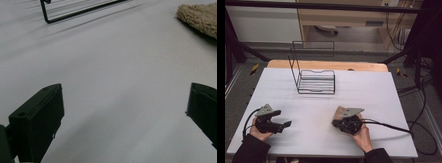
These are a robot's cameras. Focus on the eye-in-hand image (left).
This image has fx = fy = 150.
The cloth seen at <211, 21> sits 0.243 meters from the camera.
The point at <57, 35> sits 0.204 meters from the camera.
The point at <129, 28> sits 0.238 meters from the camera.
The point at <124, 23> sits 0.245 meters from the camera.
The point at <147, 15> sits 0.274 meters from the camera.
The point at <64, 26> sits 0.217 meters from the camera.
